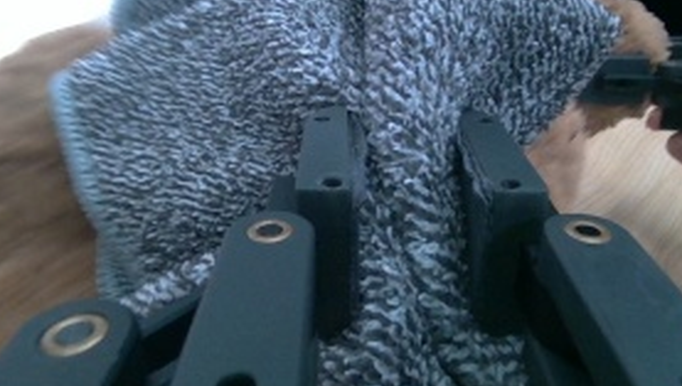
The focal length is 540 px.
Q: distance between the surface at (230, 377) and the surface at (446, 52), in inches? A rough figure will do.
The 3D distance between the surface at (230, 377) and the surface at (446, 52) comes to 3 inches.
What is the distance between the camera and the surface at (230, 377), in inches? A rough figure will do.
From the viewpoint of this photo, the surface at (230, 377) is 2 inches away.
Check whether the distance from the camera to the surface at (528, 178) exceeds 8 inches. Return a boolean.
false
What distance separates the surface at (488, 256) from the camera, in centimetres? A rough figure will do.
Measured from the camera, the surface at (488, 256) is 8 centimetres away.
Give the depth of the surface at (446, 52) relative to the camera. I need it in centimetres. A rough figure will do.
The distance between the lens and the surface at (446, 52) is 10 centimetres.
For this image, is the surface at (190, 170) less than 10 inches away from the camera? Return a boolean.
true
